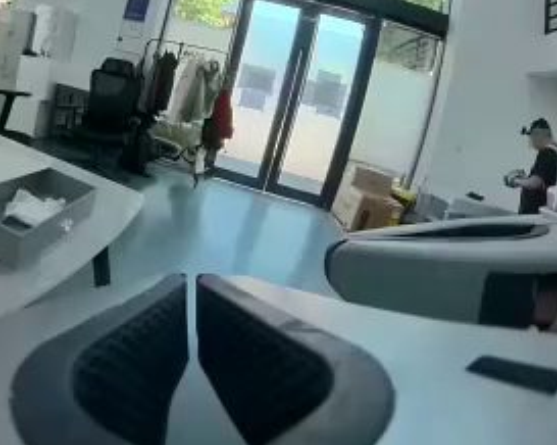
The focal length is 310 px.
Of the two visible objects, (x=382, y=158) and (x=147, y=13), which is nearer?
(x=147, y=13)

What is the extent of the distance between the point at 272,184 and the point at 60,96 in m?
2.839

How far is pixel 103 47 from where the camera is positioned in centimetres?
281.9

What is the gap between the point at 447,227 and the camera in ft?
0.401

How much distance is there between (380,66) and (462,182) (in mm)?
1689

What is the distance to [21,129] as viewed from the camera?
261.2cm

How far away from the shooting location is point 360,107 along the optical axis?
3.695 metres

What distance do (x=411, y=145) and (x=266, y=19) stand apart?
95.69 inches

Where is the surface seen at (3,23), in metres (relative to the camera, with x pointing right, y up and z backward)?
(-3.213, 2.227, -2.156)

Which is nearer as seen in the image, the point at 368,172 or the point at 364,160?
the point at 368,172

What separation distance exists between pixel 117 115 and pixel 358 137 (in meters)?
2.841

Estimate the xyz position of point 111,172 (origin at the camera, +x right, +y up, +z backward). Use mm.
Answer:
(-1600, 426, -2670)

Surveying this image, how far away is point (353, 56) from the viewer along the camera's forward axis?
348.1 centimetres

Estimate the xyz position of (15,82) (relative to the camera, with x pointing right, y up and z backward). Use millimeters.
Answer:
(-2998, 1474, -2435)

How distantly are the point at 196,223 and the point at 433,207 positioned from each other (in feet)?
8.607

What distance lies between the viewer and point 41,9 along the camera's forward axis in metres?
2.303

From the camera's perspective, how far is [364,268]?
0.118 m

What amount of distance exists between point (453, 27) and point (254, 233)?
3461 mm

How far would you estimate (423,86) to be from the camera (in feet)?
12.198

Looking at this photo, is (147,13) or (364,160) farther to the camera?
(364,160)

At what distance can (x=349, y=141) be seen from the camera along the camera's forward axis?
3.829 metres
